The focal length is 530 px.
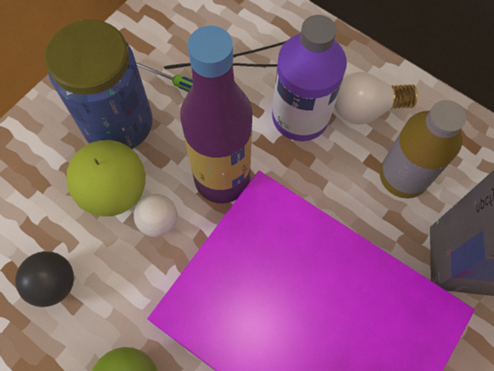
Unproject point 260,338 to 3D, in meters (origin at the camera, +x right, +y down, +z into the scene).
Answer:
(0.012, 0.138, 0.483)

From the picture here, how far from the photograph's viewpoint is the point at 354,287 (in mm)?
501

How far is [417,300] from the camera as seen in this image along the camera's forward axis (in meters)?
0.497

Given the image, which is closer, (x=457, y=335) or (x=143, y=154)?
(x=457, y=335)

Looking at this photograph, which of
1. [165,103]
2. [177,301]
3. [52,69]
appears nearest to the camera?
[52,69]

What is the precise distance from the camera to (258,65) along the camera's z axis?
61.8cm

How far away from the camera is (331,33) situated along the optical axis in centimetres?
45.5

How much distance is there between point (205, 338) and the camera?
48.3 centimetres

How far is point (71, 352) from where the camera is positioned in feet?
1.647

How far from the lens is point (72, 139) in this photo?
0.584m

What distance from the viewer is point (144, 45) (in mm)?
630

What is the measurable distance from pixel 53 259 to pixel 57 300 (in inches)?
1.49

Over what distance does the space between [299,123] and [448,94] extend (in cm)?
19.2

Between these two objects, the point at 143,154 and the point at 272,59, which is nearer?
the point at 143,154

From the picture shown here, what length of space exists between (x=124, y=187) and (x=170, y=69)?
181mm

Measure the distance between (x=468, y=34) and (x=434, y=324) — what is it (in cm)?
55.5

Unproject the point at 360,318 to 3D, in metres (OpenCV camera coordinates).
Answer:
(0.104, 0.123, 0.491)
